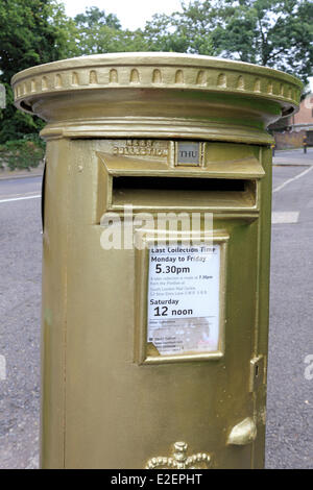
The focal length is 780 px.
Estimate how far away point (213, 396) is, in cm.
156.1
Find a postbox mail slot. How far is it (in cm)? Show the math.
Position in the image: (182, 192)
Opposite edges: (112, 191), (255, 193)
Span in pixels = sqrt((255 - 112)^2 + (193 - 191)^2) = 143 px
Physical span: about 28.0 cm
Distance from the camera = focal length * physical span / span in pixels = 780 * 28.0 / 143 = 152.7 cm
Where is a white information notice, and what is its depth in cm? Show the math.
Position in the image: (184, 298)
Opposite edges: (181, 353), (186, 246)
Span in pixels = sqrt((186 - 181)^2 + (353 - 246)^2) = 107 px
Physical span: about 21.0 cm
Distance from the camera = focal length * physical span / span in pixels = 780 * 21.0 / 107 = 153.1 cm
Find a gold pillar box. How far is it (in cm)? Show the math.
Position in the image: (150, 272)
Opposite edges: (153, 466), (157, 53)
Span in pixels = sqrt((157 - 153)^2 + (466 - 53)^2) = 413 px
Physical span: about 80.7 cm
Distance from the camera = focal length * physical span / span in pixels = 780 * 80.7 / 413 = 152.4 cm
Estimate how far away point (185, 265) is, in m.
1.509
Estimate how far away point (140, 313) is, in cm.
148.7
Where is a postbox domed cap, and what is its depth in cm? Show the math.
Position in the image: (155, 92)
Opposite edges: (14, 92), (299, 94)
Span in pixels = sqrt((299 - 14)^2 + (94 - 92)^2) = 285 px
Physical span: about 53.4 cm
Distance from the camera = focal length * physical span / span in pixels = 780 * 53.4 / 285 = 146.1 cm
